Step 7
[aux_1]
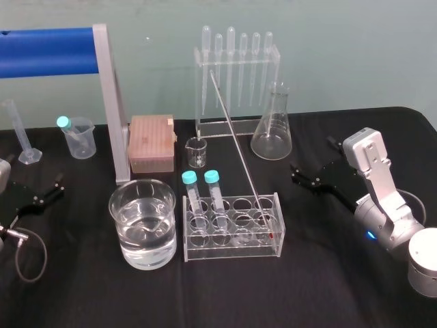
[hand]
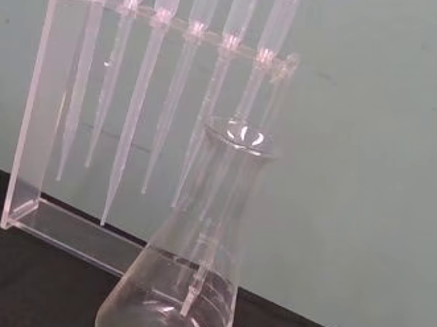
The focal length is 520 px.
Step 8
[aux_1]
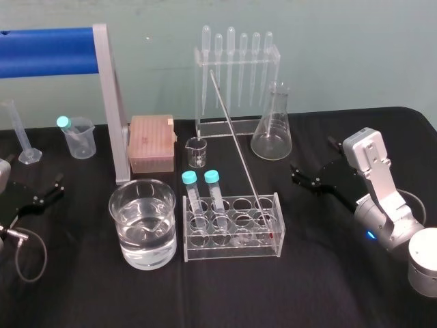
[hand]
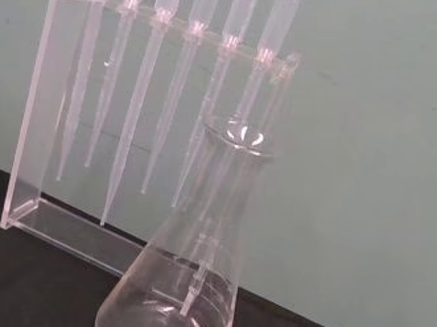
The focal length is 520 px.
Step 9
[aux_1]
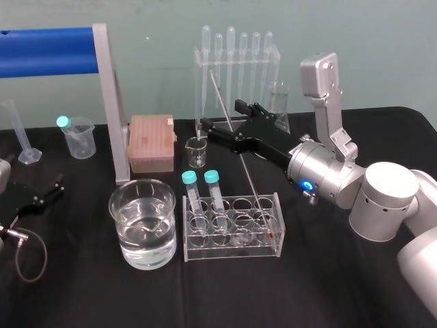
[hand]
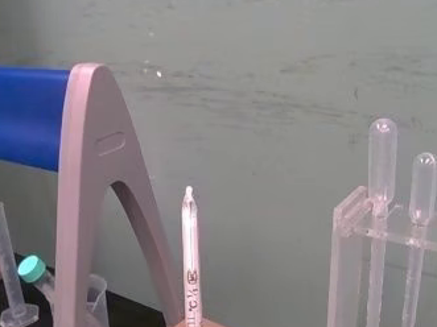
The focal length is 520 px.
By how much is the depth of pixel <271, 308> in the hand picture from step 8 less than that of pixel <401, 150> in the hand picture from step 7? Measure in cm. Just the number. 20.5
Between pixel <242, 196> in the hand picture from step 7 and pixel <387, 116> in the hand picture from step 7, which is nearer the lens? pixel <242, 196> in the hand picture from step 7
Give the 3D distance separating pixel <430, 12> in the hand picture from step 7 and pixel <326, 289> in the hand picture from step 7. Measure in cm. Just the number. 34.5
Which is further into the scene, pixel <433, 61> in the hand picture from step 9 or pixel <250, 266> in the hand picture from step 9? pixel <250, 266> in the hand picture from step 9
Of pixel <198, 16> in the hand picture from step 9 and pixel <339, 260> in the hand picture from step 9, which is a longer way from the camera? pixel <198, 16> in the hand picture from step 9
